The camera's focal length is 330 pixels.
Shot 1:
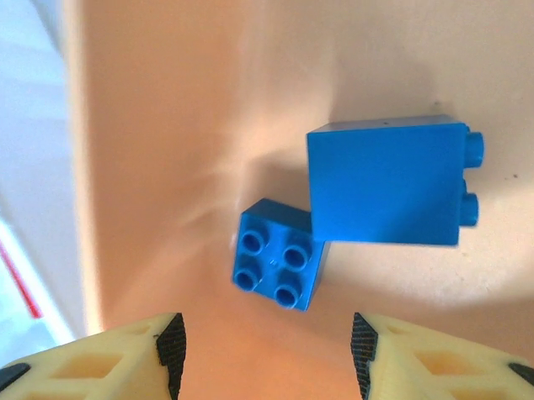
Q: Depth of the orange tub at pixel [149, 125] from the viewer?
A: 94 mm
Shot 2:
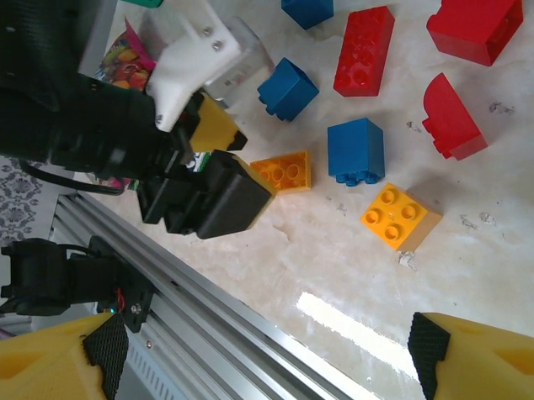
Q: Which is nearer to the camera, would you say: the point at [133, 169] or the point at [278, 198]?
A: the point at [133, 169]
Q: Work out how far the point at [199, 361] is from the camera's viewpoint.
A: 359 mm
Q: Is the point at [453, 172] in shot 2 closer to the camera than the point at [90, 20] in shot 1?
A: nope
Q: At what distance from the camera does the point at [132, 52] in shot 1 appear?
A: 82 mm
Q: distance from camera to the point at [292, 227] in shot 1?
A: 115 mm
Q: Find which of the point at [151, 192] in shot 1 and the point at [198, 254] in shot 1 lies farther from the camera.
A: the point at [198, 254] in shot 1
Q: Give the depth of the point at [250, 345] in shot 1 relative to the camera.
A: 140 mm
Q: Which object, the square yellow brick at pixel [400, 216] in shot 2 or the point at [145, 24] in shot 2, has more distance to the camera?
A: the point at [145, 24] in shot 2
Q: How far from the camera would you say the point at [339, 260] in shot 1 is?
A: 132 mm
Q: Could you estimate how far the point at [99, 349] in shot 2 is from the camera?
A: 80 mm
